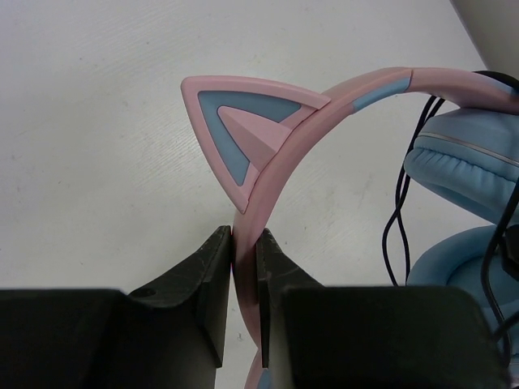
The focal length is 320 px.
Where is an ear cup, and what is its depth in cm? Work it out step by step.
Location: (464, 157)
Edge pixels: (446, 200), (491, 111)
Span in the image = √((491 - 446)² + (200 - 111)²) = 100 px
Actual span ≈ 4.0 cm
Distance = focal length × actual span / span in the image = 320 × 4.0 / 100 = 12.8 cm
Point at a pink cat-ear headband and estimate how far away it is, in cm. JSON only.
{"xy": [256, 126], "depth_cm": 11.4}
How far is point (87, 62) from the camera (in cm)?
34.9
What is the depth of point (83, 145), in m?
0.35
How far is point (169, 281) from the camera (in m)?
0.08
